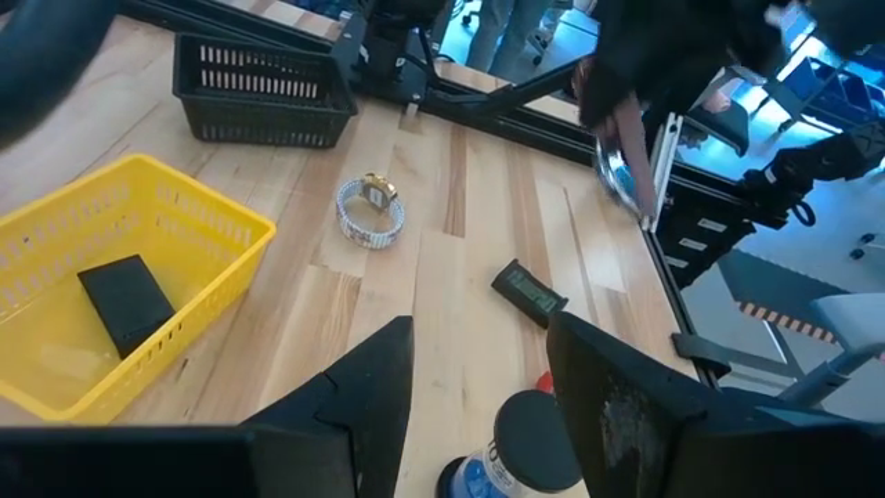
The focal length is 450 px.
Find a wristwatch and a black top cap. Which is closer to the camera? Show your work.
Wristwatch: pixel (369, 187), depth ≈ 40.4 cm
Black top cap: pixel (535, 454), depth ≈ 20.1 cm
Depths: 20.1 < 40.4
Closer to the camera: black top cap
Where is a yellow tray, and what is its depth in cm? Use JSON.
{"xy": [136, 209], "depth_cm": 31.0}
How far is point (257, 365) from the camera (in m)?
0.29
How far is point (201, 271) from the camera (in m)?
0.32
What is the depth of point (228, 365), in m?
0.28
